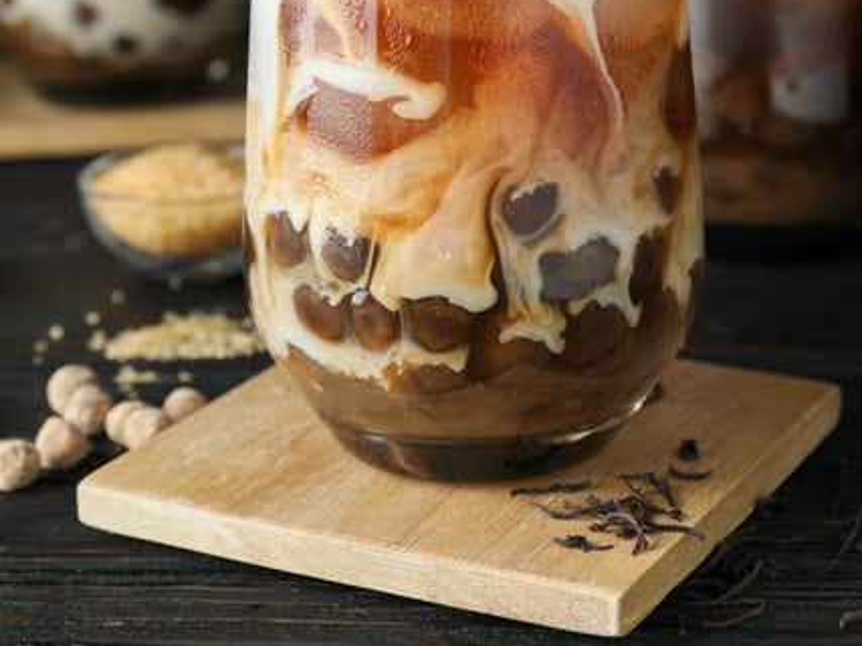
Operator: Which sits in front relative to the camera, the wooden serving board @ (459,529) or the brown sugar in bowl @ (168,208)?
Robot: wooden serving board
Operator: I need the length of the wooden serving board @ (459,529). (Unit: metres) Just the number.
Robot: 0.125
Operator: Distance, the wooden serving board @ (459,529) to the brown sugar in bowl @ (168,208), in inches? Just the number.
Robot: 6.4
